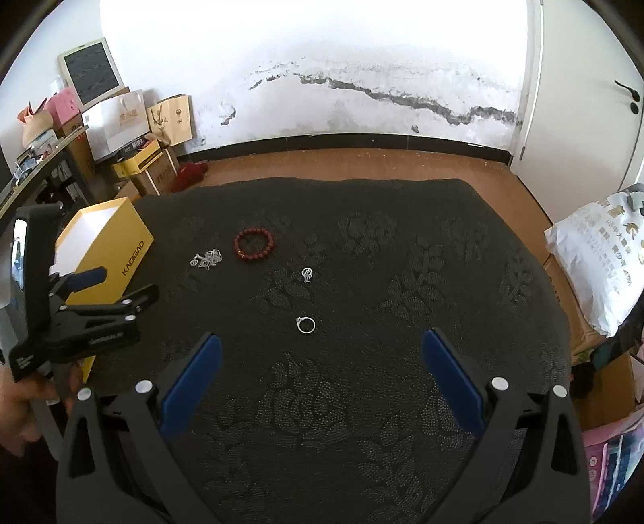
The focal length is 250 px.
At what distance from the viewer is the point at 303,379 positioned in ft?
0.766

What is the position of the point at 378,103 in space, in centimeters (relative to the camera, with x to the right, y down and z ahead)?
(33.3, -97.1, 123.8)

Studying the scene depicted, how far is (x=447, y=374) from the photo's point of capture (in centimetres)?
8.3

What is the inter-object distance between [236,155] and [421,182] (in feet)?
5.030

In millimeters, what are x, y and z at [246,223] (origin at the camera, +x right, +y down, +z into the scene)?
(-129, -67, 395)

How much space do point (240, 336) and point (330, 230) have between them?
0.197m

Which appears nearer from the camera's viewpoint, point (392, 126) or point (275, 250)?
point (275, 250)

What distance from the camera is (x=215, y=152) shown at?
61.25 inches

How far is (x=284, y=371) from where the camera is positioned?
24.0 centimetres

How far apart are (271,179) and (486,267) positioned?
1.387 feet

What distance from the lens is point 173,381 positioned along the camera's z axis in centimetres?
6.8

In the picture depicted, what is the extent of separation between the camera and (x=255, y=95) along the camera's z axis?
1241 millimetres

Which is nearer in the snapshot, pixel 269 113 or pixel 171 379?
pixel 171 379

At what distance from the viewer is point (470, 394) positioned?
0.064 m

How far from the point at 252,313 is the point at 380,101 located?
1.464 m

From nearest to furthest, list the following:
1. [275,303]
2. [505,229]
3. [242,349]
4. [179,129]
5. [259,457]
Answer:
1. [259,457]
2. [242,349]
3. [275,303]
4. [505,229]
5. [179,129]

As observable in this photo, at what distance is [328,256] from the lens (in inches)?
13.15

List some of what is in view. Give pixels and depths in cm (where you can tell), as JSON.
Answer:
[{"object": "bracelet", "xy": [254, 243]}, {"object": "box", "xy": [109, 258]}, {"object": "ring", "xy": [306, 325]}, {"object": "earring", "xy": [307, 274], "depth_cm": 31.6}]
